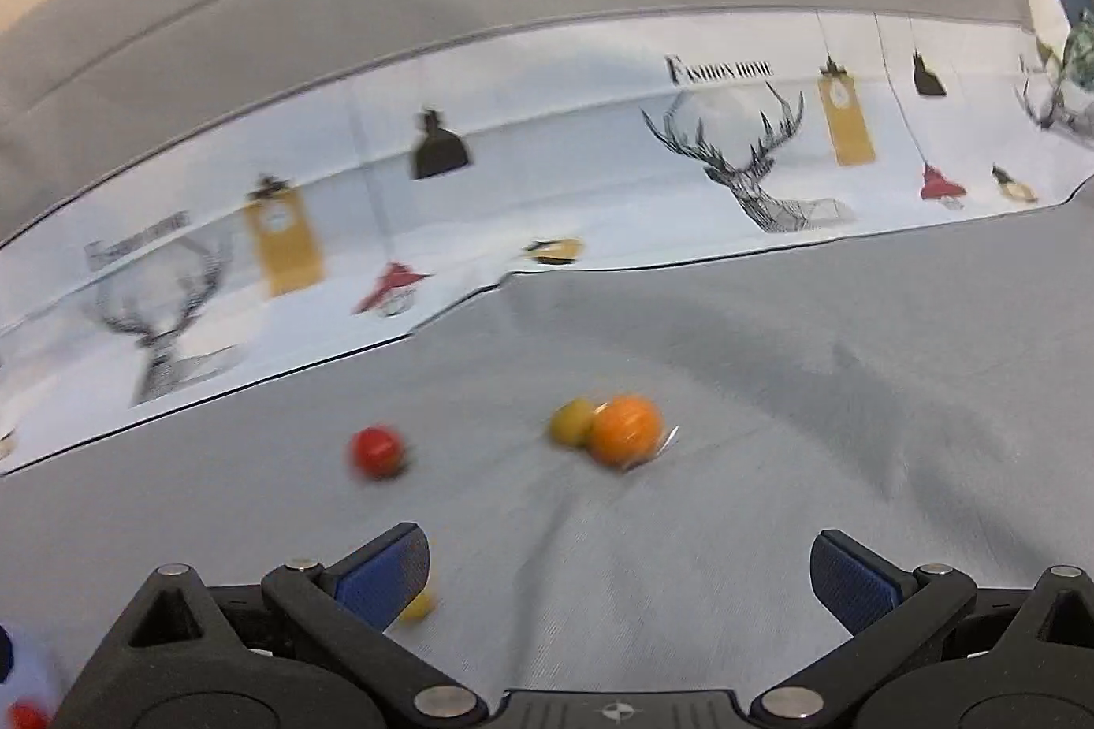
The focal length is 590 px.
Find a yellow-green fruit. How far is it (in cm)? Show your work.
Location: (571, 423)
Edge pixels: (563, 445), (578, 398)
Size in the image = √((578 − 563)² + (445 − 398)²) = 49 px
Actual size ≈ 2.8 cm
Depth = focal length × actual size / size in the image = 590 × 2.8 / 49 = 33.7 cm
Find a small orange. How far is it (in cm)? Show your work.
Location: (623, 434)
Edge pixels: (617, 466), (634, 395)
Size in the image = √((634 − 617)² + (466 − 395)²) = 73 px
Actual size ≈ 3.9 cm
Depth = focal length × actual size / size in the image = 590 × 3.9 / 73 = 31.5 cm
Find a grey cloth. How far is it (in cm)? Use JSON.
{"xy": [1004, 399], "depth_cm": 31.1}
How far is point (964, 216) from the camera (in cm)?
55.9
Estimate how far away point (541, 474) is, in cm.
30.8
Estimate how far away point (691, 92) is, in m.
0.529
